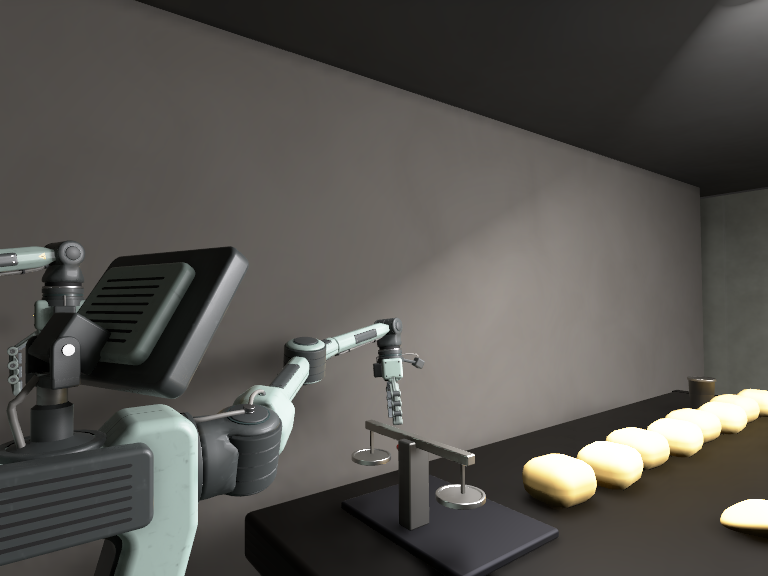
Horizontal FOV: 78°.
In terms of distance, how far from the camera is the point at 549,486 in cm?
100.5

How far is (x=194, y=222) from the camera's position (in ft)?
3.990

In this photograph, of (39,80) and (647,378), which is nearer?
(39,80)

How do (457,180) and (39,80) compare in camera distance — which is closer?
(39,80)

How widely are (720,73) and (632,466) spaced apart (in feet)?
4.260

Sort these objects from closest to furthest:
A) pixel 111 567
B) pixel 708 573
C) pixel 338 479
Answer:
pixel 111 567, pixel 708 573, pixel 338 479

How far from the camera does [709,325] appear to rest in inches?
137.25

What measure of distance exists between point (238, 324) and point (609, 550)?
38.25 inches

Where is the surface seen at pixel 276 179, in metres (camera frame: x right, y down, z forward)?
(-0.304, -0.307, 1.354)

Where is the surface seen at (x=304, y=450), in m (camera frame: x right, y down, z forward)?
(-0.231, 0.471, 1.387)

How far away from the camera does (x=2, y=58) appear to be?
0.992 meters

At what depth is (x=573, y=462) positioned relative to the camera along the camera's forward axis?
1048mm

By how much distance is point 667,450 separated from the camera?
124.4cm

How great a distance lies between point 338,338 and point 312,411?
411 millimetres

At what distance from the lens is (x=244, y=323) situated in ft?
4.227

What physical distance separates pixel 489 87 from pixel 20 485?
1.633m

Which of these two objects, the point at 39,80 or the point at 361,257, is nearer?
the point at 39,80

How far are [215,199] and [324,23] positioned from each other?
1.772ft

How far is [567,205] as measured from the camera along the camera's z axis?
7.317 feet

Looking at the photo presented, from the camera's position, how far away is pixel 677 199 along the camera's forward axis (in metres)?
2.958

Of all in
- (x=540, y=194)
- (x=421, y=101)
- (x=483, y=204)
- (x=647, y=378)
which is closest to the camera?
(x=421, y=101)

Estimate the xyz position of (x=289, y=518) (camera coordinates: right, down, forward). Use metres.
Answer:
(-0.195, 0.475, 0.985)

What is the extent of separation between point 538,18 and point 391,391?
3.365 feet
